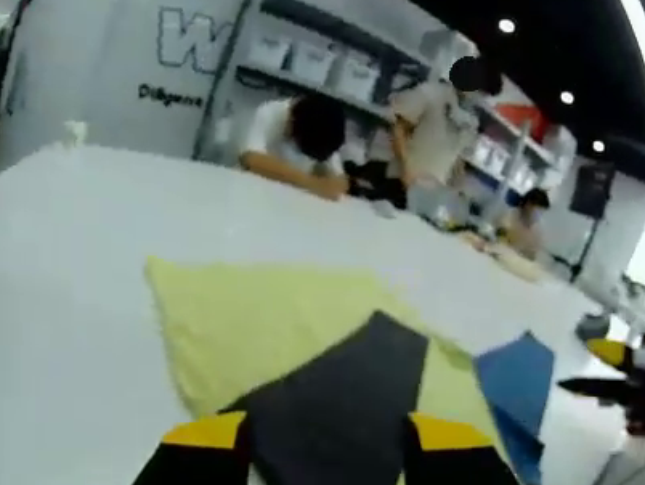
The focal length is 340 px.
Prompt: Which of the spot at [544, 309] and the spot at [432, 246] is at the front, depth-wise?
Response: the spot at [544, 309]

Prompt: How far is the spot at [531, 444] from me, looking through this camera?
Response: around 213 mm

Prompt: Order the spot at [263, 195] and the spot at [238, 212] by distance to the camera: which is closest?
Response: the spot at [238, 212]

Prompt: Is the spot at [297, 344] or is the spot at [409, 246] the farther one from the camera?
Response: the spot at [409, 246]

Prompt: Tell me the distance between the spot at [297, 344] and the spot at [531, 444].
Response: around 228 mm

